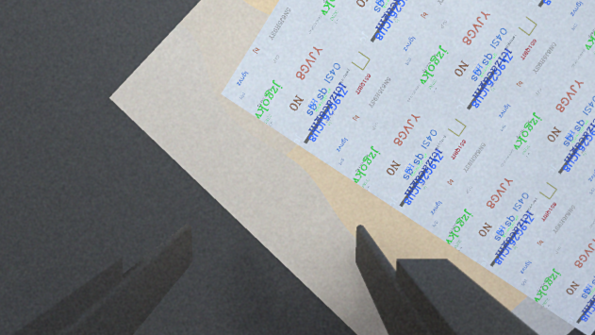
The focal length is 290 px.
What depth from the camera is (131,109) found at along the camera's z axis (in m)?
0.18

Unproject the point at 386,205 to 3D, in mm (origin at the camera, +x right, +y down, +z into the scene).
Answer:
(58, 25, 185)

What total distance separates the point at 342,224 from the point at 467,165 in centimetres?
8.8

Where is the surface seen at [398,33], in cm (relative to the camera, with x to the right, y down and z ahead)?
(6.2, -8.2, 17.5)

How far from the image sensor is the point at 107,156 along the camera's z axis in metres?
0.18

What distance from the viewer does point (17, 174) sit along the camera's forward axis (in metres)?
0.18

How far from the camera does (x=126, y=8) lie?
0.17 m

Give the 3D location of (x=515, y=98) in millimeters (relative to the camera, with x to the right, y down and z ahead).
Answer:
(138, -43, 180)

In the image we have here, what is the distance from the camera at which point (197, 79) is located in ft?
0.58

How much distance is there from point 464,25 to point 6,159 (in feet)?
0.98

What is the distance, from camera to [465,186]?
184 millimetres

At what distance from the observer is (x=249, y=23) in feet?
0.57

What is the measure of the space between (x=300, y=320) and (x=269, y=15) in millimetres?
198

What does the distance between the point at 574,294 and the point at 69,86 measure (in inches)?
14.04

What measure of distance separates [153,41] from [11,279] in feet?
0.59

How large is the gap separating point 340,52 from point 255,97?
0.196 feet

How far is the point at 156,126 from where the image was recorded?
0.18m

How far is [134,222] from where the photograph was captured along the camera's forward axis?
0.609 feet
